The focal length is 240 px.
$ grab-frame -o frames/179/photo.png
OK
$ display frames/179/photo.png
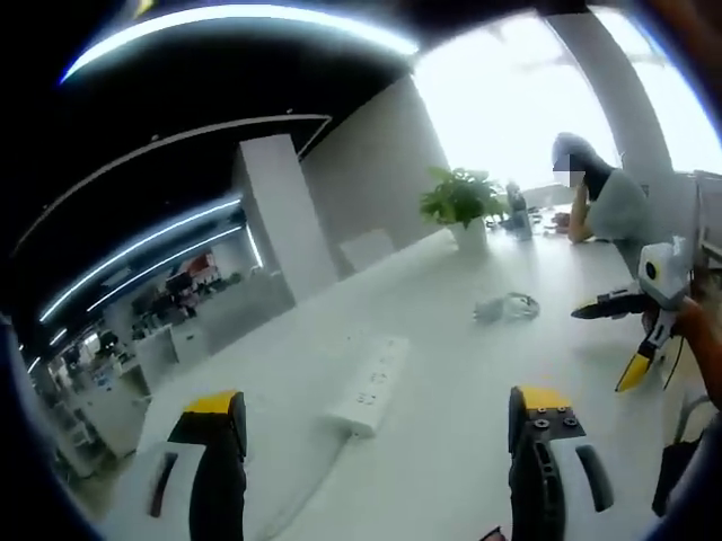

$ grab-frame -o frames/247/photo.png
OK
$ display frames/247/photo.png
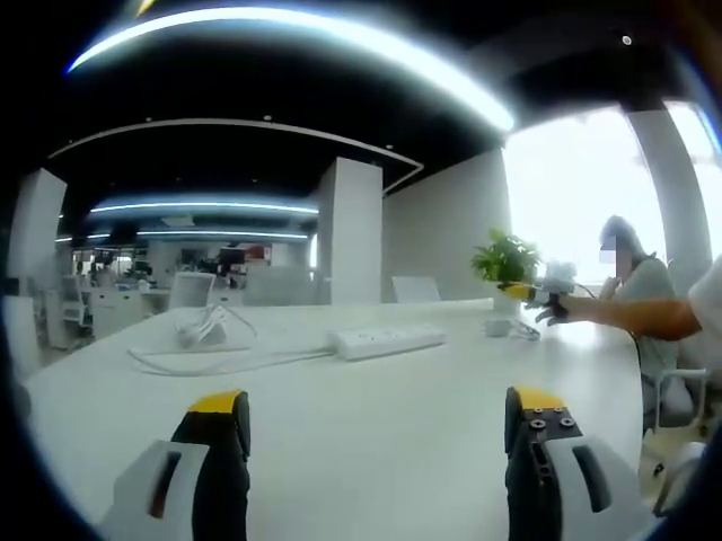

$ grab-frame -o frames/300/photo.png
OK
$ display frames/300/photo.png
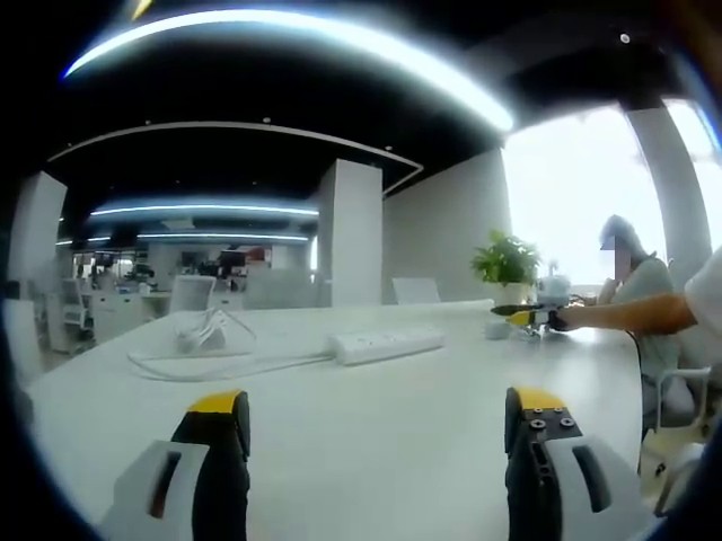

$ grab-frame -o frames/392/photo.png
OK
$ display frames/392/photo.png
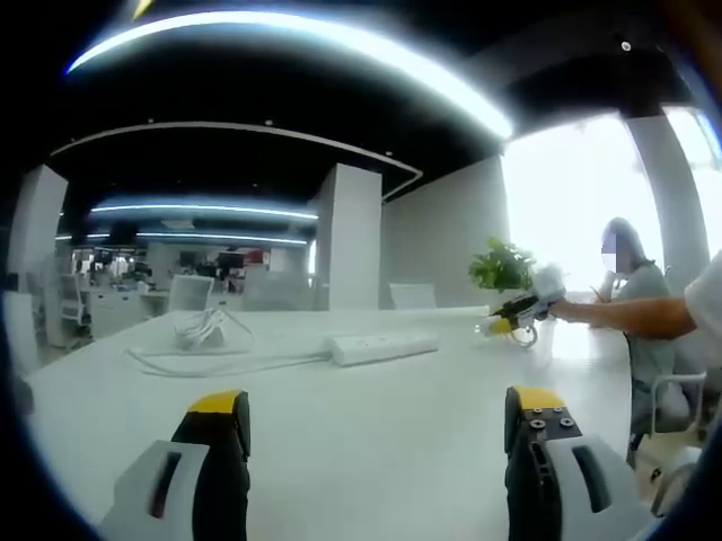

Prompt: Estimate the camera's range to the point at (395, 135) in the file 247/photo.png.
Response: 2.50 m

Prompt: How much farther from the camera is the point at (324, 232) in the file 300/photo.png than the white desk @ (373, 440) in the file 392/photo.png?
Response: 3.14 m

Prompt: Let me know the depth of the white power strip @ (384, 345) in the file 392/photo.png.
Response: 0.38 m

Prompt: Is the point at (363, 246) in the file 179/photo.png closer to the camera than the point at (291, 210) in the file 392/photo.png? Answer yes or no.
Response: yes

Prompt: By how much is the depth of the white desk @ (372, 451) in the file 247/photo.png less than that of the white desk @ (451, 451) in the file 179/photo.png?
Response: 0.07 m

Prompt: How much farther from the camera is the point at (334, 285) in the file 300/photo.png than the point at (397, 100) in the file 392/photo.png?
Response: 1.19 m

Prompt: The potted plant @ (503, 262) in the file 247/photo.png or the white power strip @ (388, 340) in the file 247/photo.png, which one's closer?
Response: the white power strip

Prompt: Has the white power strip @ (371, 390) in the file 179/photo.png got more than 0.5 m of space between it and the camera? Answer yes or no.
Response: no

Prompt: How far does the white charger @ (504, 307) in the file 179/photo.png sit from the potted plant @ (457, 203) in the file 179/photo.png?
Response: 0.55 m

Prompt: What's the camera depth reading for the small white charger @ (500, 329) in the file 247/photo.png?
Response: 0.45 m

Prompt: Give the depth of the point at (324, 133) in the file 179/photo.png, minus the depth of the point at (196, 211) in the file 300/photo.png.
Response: -0.74 m

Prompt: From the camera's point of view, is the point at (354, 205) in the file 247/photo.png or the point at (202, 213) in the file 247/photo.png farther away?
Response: the point at (202, 213) in the file 247/photo.png

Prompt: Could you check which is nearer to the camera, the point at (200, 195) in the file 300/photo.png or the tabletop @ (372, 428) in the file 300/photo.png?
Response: the tabletop @ (372, 428) in the file 300/photo.png

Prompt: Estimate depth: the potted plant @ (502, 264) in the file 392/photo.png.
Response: 0.91 m

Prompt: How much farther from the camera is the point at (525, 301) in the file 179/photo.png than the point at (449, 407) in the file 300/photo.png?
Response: 0.19 m

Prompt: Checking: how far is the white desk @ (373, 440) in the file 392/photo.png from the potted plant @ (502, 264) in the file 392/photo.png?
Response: 0.96 m

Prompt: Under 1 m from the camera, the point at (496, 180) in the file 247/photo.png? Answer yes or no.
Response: no

